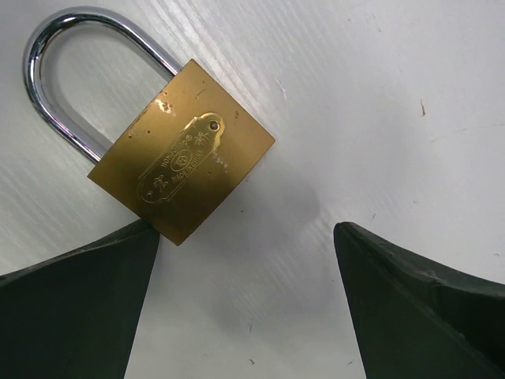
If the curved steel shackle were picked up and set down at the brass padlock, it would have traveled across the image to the right.
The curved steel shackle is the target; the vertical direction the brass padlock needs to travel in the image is up.
